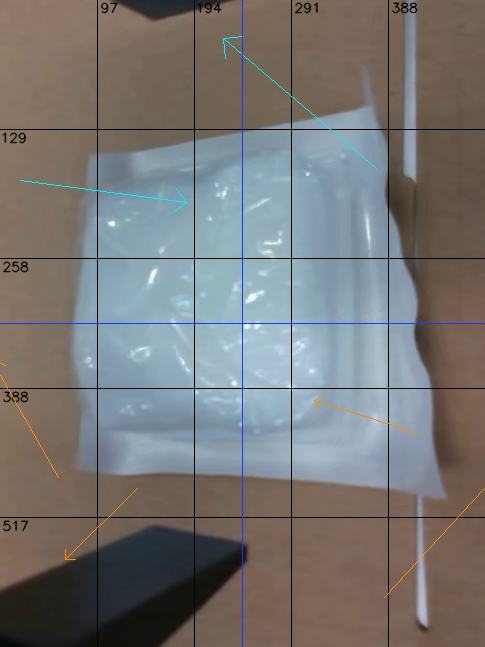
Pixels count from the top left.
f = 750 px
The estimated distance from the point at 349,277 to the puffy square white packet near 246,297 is 0.02 metres.
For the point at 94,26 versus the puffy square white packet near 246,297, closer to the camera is the puffy square white packet near 246,297.
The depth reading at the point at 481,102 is 0.14 metres.
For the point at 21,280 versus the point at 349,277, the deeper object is the point at 21,280.
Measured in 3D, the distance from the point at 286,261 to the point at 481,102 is 0.05 metres.
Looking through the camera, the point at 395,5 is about 0.15 metres away.
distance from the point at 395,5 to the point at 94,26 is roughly 0.08 metres
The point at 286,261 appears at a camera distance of 0.13 metres.
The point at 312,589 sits 0.14 metres from the camera.
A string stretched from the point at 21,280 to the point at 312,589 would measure 0.10 metres.
